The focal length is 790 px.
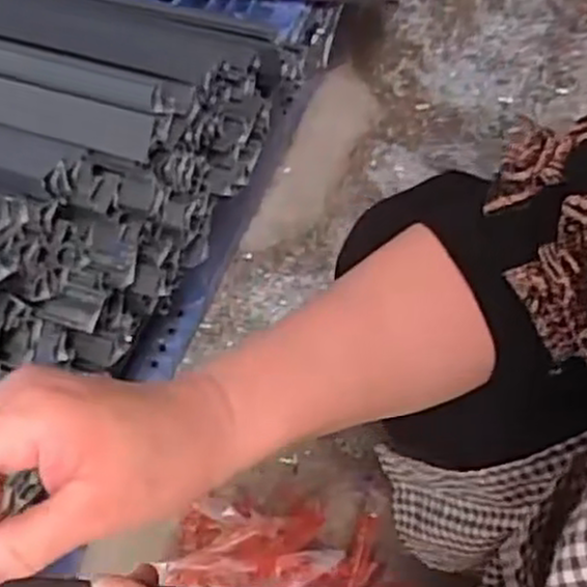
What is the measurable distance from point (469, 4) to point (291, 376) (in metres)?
1.01

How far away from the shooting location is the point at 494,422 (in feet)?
1.57

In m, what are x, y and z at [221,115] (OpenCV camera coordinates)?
(-0.069, -0.169, 0.788)

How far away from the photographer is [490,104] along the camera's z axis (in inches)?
42.73

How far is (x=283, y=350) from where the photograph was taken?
0.34m

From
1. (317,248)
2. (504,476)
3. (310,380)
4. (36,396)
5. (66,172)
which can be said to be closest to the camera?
(36,396)

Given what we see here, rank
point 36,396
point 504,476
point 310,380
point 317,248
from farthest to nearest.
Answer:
point 317,248 > point 504,476 > point 310,380 > point 36,396

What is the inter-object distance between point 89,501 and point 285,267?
726mm

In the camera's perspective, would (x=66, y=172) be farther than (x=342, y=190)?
No

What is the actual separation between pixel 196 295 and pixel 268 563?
0.38 m

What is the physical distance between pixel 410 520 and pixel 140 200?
1.080 feet

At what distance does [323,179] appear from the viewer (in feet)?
3.46

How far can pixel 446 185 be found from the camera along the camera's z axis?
20.15 inches

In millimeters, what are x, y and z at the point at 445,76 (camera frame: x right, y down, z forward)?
(211, -296, 1120)

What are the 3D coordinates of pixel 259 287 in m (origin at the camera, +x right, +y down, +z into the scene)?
(-0.041, -0.005, 0.984)

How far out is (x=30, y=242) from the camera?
0.58 m

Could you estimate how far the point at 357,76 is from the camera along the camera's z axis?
113.1 cm

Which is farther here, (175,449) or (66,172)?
(66,172)

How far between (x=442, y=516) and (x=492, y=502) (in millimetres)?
62

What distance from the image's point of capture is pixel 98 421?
279mm

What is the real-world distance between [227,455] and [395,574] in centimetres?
55.7

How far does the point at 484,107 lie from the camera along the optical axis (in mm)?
1082

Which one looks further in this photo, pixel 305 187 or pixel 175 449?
pixel 305 187
